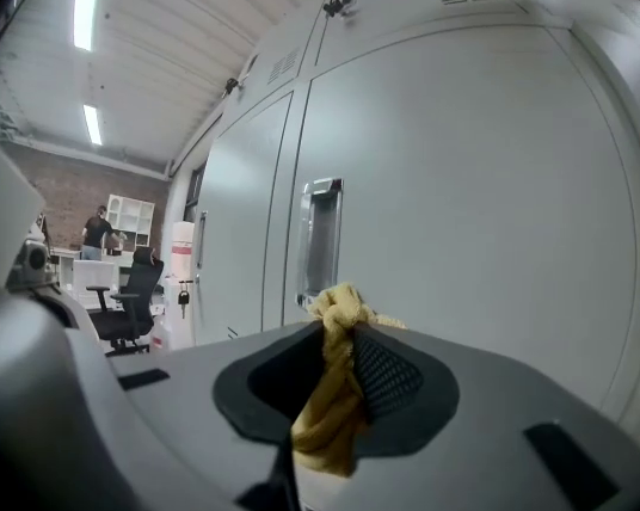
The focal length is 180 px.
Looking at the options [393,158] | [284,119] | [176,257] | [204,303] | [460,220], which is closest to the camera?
[460,220]

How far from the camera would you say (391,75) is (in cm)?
10.4

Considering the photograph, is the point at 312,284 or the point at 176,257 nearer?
the point at 312,284

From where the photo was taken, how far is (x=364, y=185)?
0.121 meters

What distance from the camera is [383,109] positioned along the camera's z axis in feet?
0.361

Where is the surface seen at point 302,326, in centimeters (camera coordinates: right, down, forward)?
(-1.1, 4.4, 10.9)

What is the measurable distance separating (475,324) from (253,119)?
0.360m

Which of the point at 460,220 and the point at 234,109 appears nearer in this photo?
the point at 460,220

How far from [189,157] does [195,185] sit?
549 millimetres

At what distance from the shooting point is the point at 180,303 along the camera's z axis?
29.6 cm

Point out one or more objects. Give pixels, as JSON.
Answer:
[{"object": "yellow cloth", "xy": [334, 396]}]

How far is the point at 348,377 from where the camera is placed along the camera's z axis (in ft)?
0.350

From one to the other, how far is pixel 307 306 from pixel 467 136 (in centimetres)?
17.0

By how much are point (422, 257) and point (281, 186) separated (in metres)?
0.149

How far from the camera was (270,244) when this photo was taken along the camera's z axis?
7.23 inches

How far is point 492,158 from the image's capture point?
0.068 m

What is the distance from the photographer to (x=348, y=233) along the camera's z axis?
0.421 feet

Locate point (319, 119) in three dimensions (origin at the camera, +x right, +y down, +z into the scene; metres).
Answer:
(-0.004, -0.134, 0.152)
